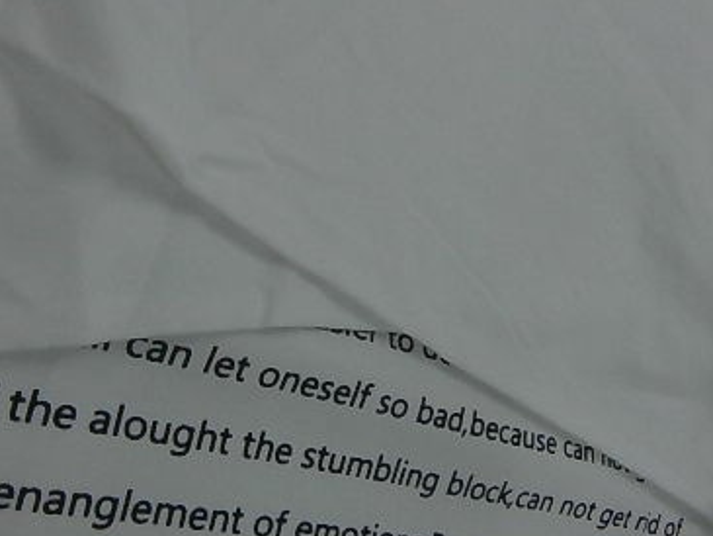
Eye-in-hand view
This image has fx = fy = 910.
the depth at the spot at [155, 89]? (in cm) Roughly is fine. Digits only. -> 27
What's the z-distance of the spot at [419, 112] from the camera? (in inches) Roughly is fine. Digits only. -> 13
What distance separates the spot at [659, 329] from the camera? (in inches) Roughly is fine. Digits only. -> 15
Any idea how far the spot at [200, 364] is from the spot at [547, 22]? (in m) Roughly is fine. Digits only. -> 0.20
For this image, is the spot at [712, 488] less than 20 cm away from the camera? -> no
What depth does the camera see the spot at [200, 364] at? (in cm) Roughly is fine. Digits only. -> 28
